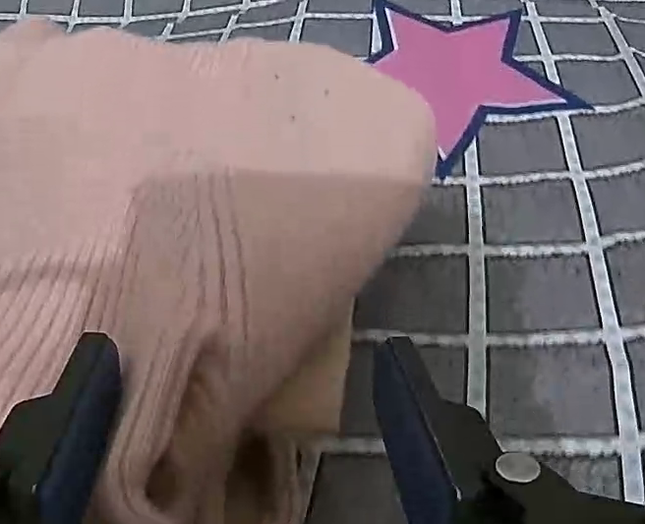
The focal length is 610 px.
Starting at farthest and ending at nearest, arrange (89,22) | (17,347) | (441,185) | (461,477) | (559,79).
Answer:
(89,22), (559,79), (441,185), (17,347), (461,477)

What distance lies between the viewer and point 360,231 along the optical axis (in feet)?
0.50

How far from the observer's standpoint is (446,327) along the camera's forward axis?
0.18 meters

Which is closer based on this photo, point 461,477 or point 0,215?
point 461,477

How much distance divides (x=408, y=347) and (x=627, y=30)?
26.0 cm

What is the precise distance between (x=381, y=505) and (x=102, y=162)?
0.12 meters

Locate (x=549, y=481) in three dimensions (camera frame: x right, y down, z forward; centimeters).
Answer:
(3.2, 3.1, 7.7)

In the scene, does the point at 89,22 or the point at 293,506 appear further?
the point at 89,22

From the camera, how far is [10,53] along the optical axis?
0.798ft

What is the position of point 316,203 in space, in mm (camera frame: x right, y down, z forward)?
(-2, -15, 152)

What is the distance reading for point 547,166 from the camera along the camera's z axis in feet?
0.75

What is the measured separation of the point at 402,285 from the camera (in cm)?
20.0

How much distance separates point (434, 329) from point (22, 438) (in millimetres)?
131

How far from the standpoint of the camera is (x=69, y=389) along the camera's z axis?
0.09 metres

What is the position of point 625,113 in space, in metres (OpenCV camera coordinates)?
(0.135, -0.061, 0.237)

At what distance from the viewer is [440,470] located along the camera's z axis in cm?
8.2

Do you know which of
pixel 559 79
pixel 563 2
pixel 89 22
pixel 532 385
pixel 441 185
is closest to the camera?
pixel 532 385

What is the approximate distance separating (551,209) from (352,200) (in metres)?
0.10

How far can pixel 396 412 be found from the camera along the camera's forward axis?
0.10 meters

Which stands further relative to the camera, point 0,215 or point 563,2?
point 563,2

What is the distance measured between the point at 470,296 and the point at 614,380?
0.182ft

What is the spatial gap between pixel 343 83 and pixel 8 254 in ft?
0.39

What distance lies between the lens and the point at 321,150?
0.17m
